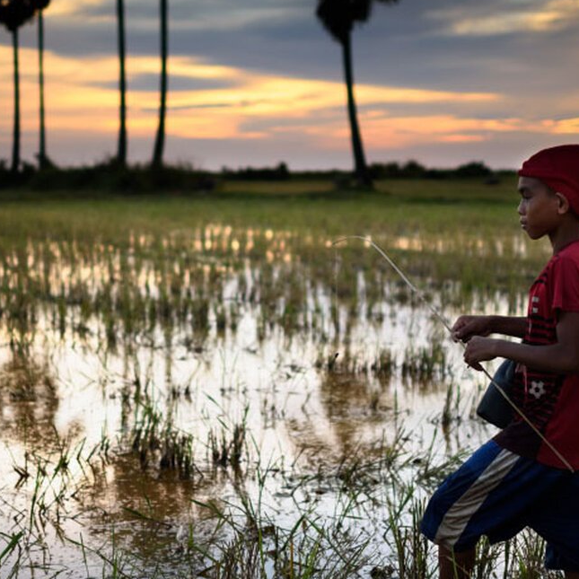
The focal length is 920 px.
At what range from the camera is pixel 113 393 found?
585 centimetres

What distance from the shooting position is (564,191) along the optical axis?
8.90ft

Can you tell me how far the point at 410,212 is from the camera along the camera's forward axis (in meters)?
26.0

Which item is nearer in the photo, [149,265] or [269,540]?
[269,540]

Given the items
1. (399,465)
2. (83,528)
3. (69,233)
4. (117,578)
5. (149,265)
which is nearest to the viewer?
(117,578)

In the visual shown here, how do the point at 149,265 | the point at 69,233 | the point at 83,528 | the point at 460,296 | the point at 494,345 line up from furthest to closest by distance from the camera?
the point at 69,233
the point at 149,265
the point at 460,296
the point at 83,528
the point at 494,345

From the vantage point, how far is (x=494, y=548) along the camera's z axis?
3239 mm

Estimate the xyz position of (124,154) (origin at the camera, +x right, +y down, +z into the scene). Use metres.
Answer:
(-7.40, -6.03, 40.70)

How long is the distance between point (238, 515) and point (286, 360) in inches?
125

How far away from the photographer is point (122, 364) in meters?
6.70

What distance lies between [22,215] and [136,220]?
3419 millimetres

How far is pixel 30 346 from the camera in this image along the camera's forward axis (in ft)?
24.0

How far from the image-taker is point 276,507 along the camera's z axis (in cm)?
392

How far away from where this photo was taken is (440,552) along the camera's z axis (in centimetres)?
283

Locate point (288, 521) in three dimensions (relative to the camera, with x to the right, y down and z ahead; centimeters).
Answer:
(-1, 94, 377)

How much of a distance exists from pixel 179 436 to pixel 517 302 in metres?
5.75

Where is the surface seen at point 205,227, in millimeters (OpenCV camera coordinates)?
(-1827, -1343, 19749)

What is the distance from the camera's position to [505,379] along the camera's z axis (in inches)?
112

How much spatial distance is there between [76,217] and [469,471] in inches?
812

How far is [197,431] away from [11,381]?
1.77m

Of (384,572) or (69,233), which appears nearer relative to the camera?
(384,572)

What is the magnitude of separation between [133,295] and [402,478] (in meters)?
6.01

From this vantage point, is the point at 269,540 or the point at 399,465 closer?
the point at 269,540
